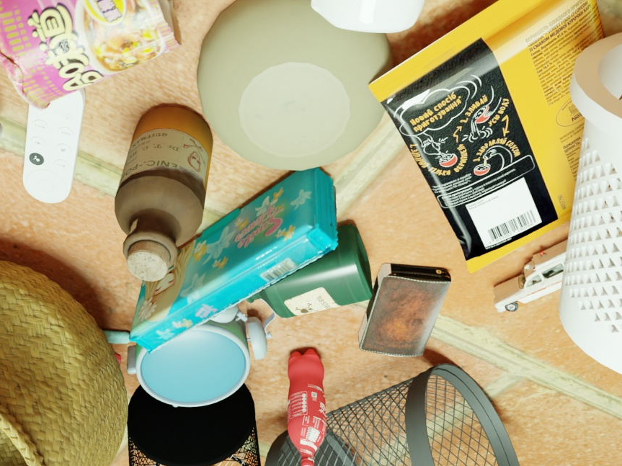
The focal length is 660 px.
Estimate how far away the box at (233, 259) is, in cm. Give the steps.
Edges: (133, 320), (335, 199)
True span ≈ 21.5 cm
Span in the image = √((335 − 133)² + (320 − 199)²) = 235 px
Depth = focal length × true span / span in the image = 660 × 21.5 / 235 = 60.4 cm
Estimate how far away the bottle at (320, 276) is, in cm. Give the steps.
Edges: (252, 301), (349, 223)
True span ≈ 11.9 cm
Span in the image = √((349 − 252)² + (301 − 223)²) = 124 px
Depth = focal length × true span / span in the image = 660 × 11.9 / 124 = 63.3 cm
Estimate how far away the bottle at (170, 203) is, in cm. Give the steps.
Edges: (173, 104), (148, 281)
True span ≈ 13.8 cm
Span in the image = √((173 − 148)² + (281 − 104)²) = 179 px
Depth = focal length × true span / span in the image = 660 × 13.8 / 179 = 50.9 cm
